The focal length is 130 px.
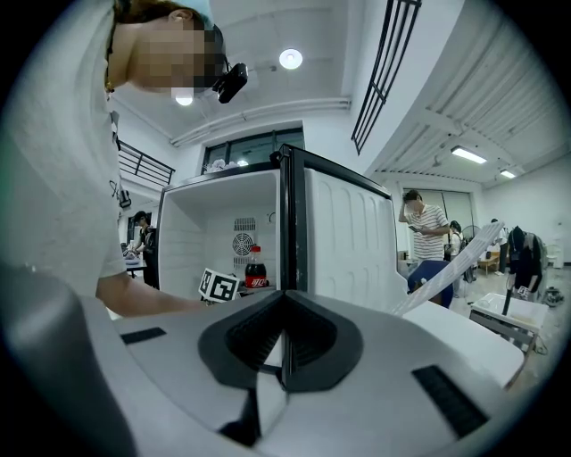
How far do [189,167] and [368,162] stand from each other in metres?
5.144

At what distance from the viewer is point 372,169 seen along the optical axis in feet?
7.408

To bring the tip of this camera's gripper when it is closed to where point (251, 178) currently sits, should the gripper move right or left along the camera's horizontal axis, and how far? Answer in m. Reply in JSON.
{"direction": "left", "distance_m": 0.071}

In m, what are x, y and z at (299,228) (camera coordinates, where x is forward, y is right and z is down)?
(0.197, 0.020, 0.006)

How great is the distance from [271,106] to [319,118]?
1.390 meters

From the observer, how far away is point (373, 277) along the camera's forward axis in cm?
29.6

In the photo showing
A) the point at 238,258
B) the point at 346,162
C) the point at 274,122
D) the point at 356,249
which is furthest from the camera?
the point at 274,122

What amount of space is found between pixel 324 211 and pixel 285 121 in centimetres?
426.3

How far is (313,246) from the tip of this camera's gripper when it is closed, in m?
0.111

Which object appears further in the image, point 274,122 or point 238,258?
point 274,122

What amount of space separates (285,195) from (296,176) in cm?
3.7

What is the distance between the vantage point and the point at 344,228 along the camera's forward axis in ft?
0.864

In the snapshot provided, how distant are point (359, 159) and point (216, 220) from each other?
3356 mm

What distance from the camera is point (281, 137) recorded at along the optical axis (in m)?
3.669

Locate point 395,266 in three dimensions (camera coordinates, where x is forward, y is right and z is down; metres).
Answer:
(0.336, 0.337, 0.127)

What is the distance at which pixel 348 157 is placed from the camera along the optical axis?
2.945 meters

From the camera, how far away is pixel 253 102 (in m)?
3.022

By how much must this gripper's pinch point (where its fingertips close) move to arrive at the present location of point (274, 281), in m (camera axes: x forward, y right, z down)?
(0.341, -0.033, 0.144)

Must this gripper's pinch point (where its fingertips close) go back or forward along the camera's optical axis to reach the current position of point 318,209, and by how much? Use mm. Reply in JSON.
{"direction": "forward", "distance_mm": 105}

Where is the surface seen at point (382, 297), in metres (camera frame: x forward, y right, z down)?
(0.310, 0.277, 0.209)

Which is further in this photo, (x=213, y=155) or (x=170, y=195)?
(x=213, y=155)

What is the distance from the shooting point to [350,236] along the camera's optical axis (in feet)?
0.883

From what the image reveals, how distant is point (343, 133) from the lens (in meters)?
3.007

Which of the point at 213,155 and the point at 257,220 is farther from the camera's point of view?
the point at 213,155

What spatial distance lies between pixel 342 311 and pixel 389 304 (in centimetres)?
41.6

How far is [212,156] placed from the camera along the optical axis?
4.089m

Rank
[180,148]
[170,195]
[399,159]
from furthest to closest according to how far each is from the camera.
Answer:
[180,148] > [399,159] > [170,195]
